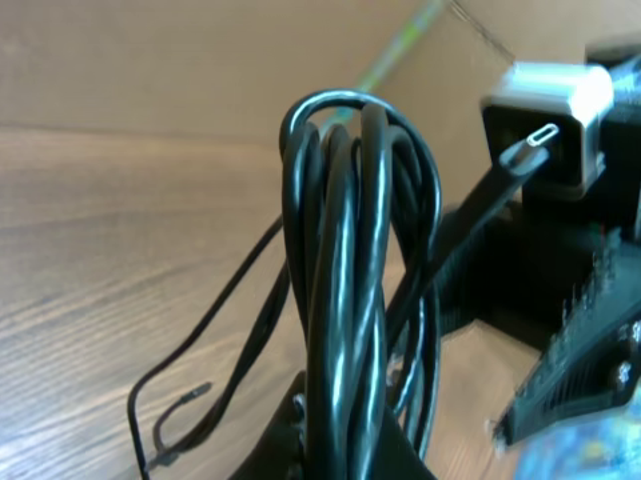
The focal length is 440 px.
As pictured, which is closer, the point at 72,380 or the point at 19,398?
the point at 19,398

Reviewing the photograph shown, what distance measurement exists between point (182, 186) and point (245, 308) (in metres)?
0.233

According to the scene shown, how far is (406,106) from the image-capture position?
1022mm

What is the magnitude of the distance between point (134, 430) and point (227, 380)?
0.392 ft

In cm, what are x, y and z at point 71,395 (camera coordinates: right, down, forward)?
(-23.1, 14.5, 41.3)

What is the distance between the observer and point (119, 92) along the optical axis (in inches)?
25.12

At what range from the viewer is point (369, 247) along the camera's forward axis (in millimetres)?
79

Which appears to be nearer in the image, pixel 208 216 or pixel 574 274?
pixel 574 274

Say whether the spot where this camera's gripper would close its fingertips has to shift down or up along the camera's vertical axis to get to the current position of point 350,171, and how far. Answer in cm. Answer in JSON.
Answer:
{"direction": "up", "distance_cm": 4.7}

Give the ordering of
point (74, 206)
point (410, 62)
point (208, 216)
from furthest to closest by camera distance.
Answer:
1. point (410, 62)
2. point (208, 216)
3. point (74, 206)

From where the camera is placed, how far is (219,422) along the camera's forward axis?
458mm

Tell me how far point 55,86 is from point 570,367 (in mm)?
649

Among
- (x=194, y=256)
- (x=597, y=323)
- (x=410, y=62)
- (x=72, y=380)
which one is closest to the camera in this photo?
(x=597, y=323)

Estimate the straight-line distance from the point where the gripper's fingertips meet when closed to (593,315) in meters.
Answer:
0.110

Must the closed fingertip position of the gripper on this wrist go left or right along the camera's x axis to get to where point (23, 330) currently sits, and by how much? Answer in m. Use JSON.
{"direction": "left", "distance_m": 0.287}

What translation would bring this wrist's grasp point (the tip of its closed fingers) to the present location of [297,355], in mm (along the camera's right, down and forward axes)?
(-36, 128, 516)

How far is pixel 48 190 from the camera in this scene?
54.8cm

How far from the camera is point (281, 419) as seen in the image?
0.232ft

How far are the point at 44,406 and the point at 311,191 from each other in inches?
16.52

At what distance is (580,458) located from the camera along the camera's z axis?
92.3 centimetres

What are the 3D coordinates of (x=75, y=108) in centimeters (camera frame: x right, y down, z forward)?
(-33.8, -18.2, 61.4)

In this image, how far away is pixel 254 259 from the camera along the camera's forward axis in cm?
67.6

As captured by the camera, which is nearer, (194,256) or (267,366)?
(267,366)

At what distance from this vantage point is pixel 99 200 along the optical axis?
1.916ft

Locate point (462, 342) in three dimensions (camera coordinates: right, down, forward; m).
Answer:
(0.306, 0.220, 0.917)

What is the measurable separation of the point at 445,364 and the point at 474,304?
65.4 cm

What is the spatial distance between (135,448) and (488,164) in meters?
0.830
